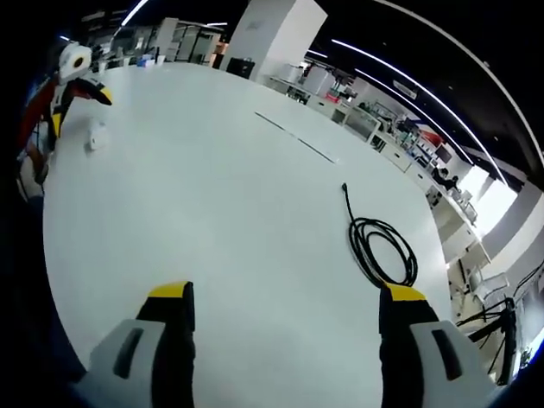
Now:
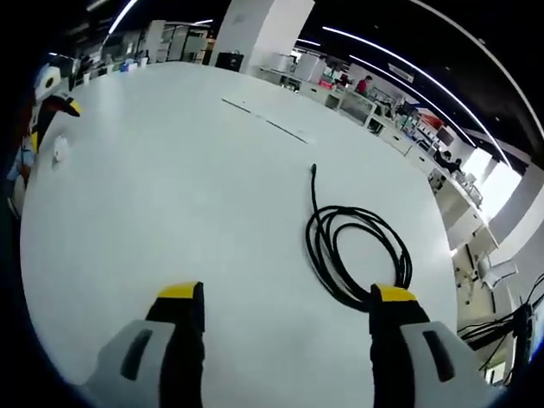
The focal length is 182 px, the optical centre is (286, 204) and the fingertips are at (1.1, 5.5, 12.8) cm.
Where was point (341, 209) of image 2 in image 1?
[367, 220]
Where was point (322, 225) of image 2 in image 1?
[359, 231]
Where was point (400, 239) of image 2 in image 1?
[408, 245]
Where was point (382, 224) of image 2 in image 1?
[394, 232]
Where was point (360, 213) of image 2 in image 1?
[379, 224]
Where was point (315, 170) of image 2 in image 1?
[346, 188]
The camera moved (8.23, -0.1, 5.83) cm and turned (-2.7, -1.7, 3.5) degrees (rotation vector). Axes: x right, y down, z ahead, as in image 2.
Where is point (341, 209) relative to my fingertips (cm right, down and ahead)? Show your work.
Same point in image 1: (367, 220)
Lens distortion: too large to triangulate
Estimated depth ≈ 24.5 cm
Right of the camera ≈ 7.7 cm
Down from the camera ≈ 0.7 cm
Offset = (right, down, depth) - fingertips = (7.7, 0.7, 24.5) - (1.1, 5.5, 12.8) = (6.6, -4.8, 11.7) cm
Would closing now pinch that exact spot? no
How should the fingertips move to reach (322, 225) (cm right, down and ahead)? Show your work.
Same point in image 1: (359, 231)
Lens distortion: too large to triangulate
Estimated depth ≈ 20.9 cm
Right of the camera = (x - centre x) * depth / focal length = (322 - 286) * 20.9 / 182 = 4.1 cm
Down from the camera = (y - centre y) * depth / focal length = (225 - 204) * 20.9 / 182 = 2.4 cm
Offset = (right, down, depth) - fingertips = (4.1, 2.4, 20.9) - (1.1, 5.5, 12.8) = (3.0, -3.1, 8.1) cm
Would closing now pinch that exact spot? no
